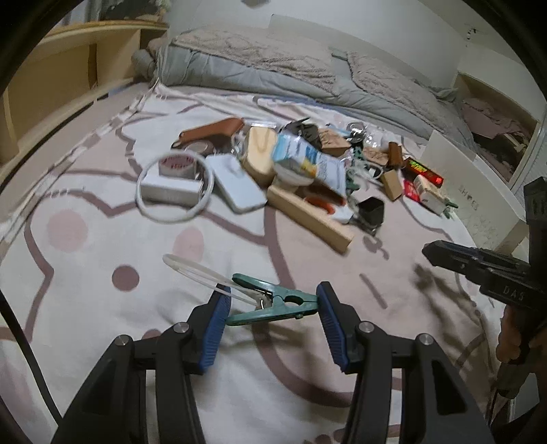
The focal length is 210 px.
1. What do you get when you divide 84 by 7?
Dividing 84 by 7 gives 12.
2. Find the distance between the bed seen at (102, 272) and the camera. (in inches) Return JSON.
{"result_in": 4.8}
3. Given 3 inches, is the spot seen at (274, 302) nearer the camera than that? Return JSON.
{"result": false}
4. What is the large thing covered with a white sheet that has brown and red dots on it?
It is a bed.
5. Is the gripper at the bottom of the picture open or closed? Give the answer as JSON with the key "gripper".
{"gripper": "open"}
6. Please tell me the depth of the spot at pixel (224, 268) as seen from the camera. (in inches) Return JSON.
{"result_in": 6.1}
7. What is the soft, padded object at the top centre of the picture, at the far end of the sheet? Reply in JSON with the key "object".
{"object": "pillow"}
